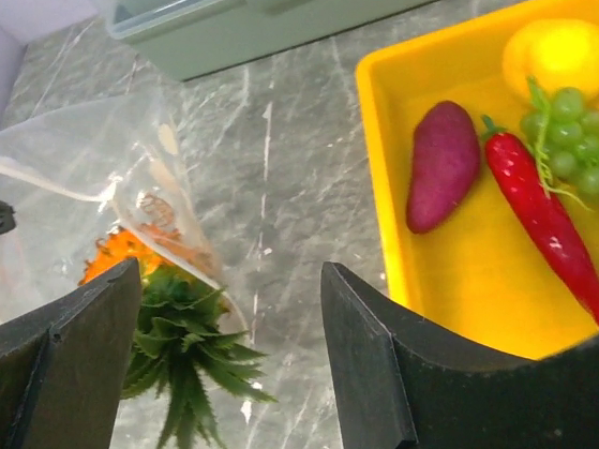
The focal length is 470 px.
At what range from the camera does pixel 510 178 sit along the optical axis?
1.189 feet

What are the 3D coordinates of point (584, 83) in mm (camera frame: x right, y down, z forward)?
(198, -99, 345)

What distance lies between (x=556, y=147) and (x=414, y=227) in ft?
0.365

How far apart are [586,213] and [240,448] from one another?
1.056ft

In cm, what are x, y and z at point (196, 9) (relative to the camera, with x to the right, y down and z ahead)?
(-10.4, -21.7, 45.4)

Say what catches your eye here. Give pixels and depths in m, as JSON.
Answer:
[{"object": "eggplant", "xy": [443, 165], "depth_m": 0.366}]

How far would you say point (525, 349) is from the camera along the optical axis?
34.3 centimetres

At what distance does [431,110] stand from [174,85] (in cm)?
34.8

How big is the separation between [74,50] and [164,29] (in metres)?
0.332

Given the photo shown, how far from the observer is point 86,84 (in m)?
0.668

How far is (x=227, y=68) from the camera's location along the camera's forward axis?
0.559 m

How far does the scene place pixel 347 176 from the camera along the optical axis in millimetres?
446

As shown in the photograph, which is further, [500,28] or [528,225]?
[500,28]

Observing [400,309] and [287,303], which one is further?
[287,303]

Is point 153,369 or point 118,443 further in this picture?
point 118,443

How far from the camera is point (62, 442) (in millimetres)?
85

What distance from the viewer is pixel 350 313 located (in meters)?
0.109

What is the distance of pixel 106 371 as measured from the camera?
111mm
